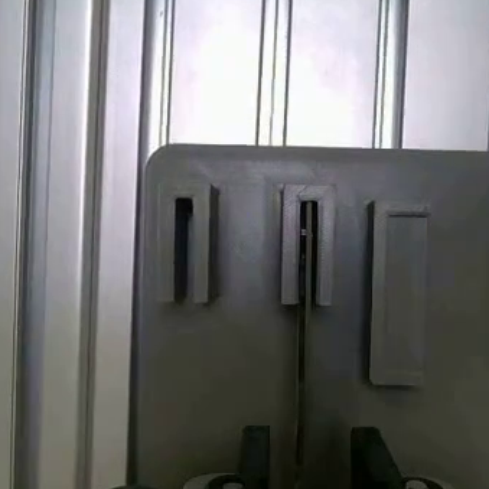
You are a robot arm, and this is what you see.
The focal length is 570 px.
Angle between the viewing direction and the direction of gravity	2°
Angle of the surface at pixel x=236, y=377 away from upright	88°
